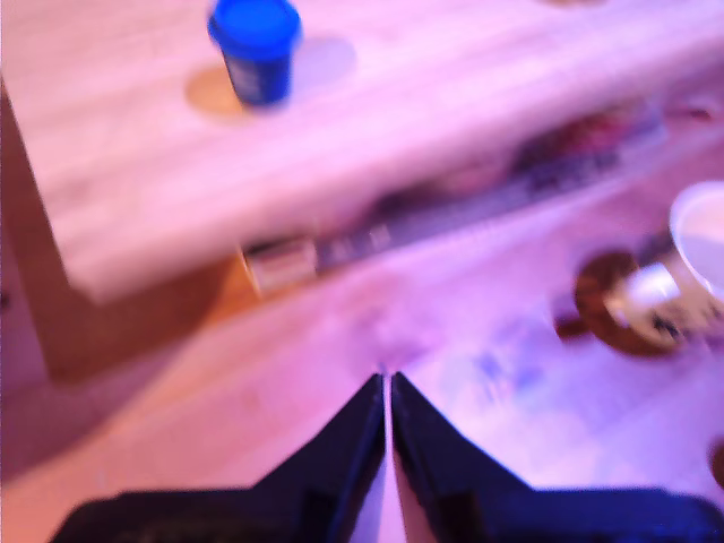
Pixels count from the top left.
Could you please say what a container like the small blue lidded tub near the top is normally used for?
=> Storing small contents
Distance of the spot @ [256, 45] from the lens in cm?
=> 19.5 centimeters
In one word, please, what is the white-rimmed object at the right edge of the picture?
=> Mug
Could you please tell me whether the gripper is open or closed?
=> The gripper is closed, or very nearly so.
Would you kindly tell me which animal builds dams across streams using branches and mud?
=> Beavers build dams across streams using branches and mud.
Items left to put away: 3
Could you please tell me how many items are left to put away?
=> There are 3 items left to put away.
